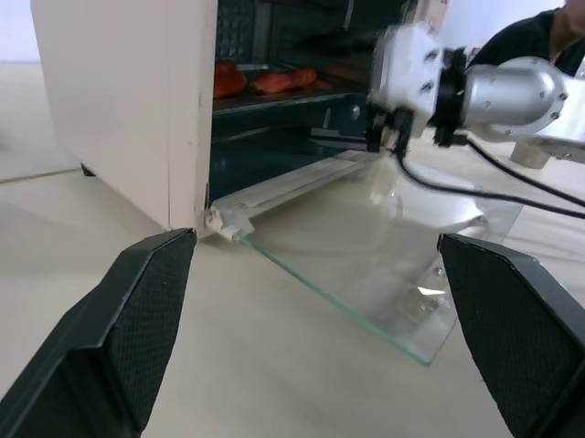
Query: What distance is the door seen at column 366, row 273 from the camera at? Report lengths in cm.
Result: Close to 28.1 centimetres.
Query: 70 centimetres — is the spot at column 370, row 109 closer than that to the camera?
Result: Yes
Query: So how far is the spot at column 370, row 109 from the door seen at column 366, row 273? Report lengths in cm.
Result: ~12.9 centimetres
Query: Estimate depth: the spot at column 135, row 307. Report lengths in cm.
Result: About 6.5 centimetres.
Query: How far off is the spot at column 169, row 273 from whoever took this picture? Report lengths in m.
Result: I'd say 0.082 metres.
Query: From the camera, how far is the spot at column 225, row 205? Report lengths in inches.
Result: Looks like 9.1 inches.
